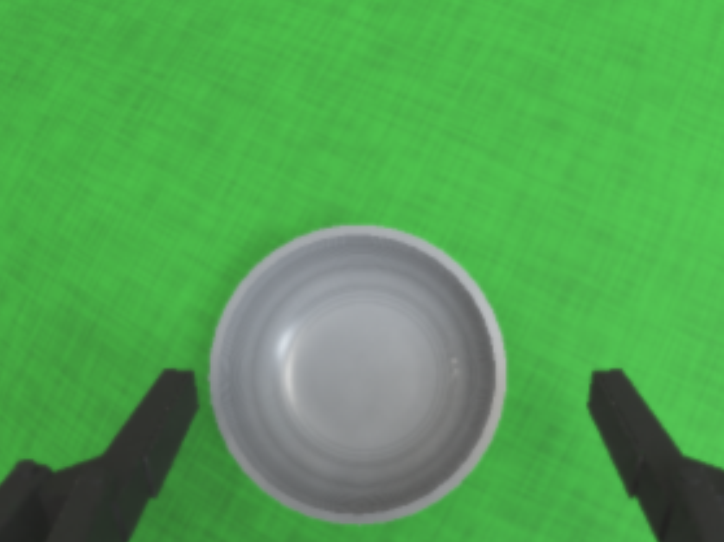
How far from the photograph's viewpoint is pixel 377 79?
234 millimetres

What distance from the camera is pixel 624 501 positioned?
0.632 ft

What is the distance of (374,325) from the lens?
0.214 metres

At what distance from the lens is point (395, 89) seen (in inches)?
9.15

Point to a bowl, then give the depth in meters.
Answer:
[356, 374], 0.212 meters

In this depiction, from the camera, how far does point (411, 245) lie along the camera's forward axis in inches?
7.74

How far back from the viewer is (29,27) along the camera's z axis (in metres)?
0.272

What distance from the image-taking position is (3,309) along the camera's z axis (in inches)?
9.65

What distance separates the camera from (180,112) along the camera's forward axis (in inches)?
9.71
